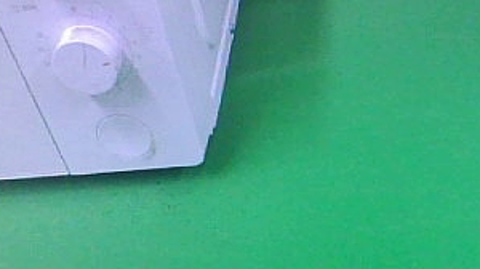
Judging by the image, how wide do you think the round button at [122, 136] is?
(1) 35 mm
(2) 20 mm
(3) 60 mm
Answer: (1)
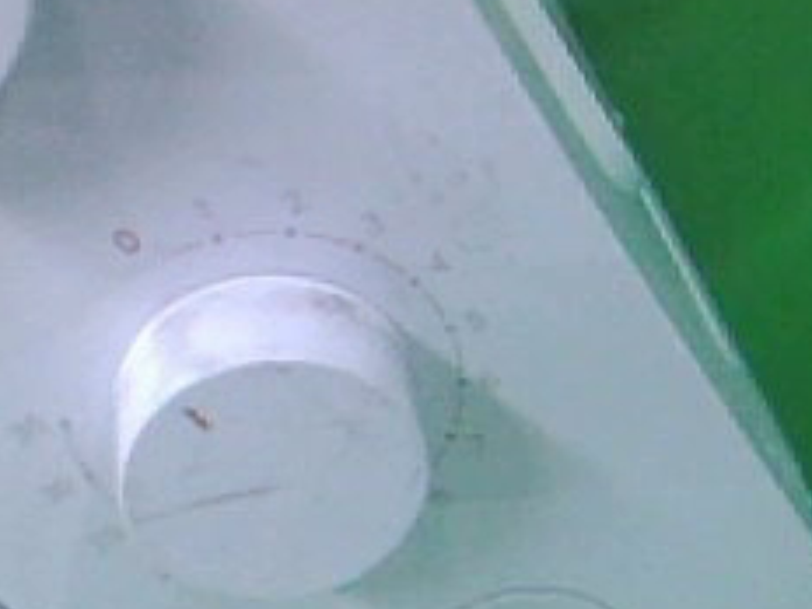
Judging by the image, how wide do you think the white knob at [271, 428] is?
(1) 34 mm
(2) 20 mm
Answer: (1)
